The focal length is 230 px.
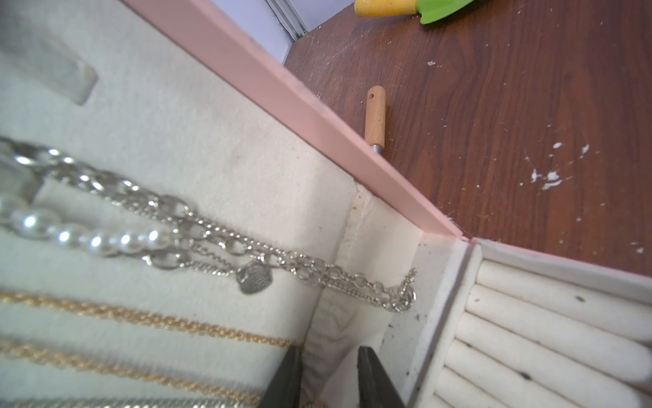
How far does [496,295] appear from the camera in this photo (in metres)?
0.132

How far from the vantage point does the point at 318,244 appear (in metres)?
0.093

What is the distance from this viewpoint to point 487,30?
0.773 ft

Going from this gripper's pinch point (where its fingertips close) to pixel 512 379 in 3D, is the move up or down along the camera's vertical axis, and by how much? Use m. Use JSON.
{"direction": "down", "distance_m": 0.025}

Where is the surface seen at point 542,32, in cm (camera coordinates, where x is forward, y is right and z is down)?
(20.1, 19.0, -15.4)

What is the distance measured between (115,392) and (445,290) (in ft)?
0.475

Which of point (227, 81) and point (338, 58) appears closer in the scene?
point (227, 81)

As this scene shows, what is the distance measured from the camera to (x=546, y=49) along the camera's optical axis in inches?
7.59

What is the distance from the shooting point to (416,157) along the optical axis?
0.229 m

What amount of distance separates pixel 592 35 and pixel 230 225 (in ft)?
0.953

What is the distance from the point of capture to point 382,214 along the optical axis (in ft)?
0.366

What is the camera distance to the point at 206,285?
72 mm

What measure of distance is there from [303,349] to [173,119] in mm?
90

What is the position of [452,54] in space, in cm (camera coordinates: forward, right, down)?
(25.0, 13.8, -16.8)

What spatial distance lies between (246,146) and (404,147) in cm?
20.7

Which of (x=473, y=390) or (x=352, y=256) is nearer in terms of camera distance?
(x=352, y=256)

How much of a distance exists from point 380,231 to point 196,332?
0.083 meters

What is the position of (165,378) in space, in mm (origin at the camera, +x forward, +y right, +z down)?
(69, -49, 46)

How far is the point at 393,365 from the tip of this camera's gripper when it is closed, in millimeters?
51

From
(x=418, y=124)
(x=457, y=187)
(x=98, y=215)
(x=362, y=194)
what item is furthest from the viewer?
(x=418, y=124)

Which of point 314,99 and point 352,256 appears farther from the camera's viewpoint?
point 352,256

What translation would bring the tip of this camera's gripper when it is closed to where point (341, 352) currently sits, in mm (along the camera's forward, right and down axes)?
(8, 7, 6)

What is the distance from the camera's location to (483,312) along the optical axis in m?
0.133

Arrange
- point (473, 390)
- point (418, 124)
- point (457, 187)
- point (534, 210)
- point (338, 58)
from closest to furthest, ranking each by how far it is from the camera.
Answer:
point (473, 390), point (534, 210), point (457, 187), point (418, 124), point (338, 58)

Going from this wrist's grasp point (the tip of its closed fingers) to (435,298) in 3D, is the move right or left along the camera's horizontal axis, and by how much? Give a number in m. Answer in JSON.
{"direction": "right", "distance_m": 0.062}

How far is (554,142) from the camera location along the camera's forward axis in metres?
0.166

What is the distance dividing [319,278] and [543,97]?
0.226 meters
